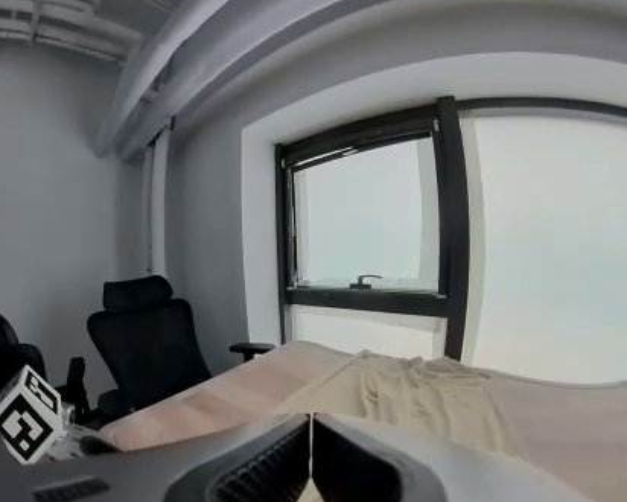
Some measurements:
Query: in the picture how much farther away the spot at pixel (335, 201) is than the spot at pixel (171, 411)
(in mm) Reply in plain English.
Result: That's about 835 mm.
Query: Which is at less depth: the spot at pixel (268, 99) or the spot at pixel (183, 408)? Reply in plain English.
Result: the spot at pixel (183, 408)
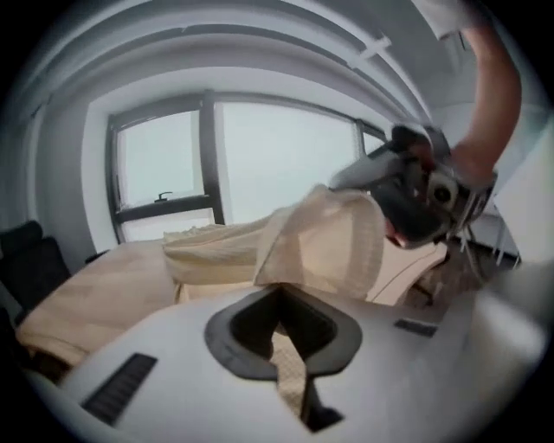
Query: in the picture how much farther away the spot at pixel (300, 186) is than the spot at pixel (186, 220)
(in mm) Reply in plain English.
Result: That's about 305 mm.
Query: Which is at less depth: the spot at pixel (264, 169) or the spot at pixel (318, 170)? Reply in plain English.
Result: the spot at pixel (264, 169)
